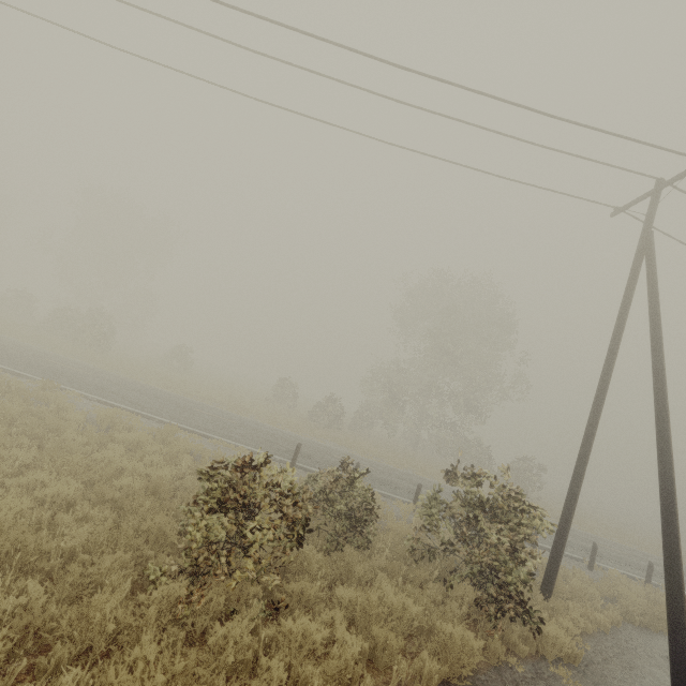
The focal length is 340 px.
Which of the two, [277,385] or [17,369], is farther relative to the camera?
[277,385]

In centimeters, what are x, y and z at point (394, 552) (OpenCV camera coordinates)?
(127, 512, 838)

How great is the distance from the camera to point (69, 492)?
19.2 ft

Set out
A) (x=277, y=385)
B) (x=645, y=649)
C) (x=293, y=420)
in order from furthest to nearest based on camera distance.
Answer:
1. (x=277, y=385)
2. (x=293, y=420)
3. (x=645, y=649)

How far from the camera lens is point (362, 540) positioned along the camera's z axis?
784 centimetres

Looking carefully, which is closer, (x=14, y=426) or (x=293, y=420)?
(x=14, y=426)

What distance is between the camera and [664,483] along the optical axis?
274 inches

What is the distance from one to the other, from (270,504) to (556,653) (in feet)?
21.7

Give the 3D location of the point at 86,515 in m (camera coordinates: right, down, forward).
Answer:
(-4.32, 2.90, 5.78)

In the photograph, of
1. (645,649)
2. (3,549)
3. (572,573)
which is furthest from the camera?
(572,573)

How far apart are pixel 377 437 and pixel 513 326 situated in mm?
16506

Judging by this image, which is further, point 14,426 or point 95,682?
point 14,426

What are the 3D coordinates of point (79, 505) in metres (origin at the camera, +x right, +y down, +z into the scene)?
(-4.47, 2.76, 5.82)

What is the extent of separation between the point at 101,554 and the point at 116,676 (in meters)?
2.23

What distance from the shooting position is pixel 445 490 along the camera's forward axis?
18781 millimetres

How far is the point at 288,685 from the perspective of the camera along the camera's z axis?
412 cm

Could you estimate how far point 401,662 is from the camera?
16.9 ft

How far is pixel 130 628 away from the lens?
3.92 meters

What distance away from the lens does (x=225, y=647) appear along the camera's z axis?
13.5ft

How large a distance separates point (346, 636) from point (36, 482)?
5838 millimetres

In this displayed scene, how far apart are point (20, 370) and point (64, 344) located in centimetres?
1088
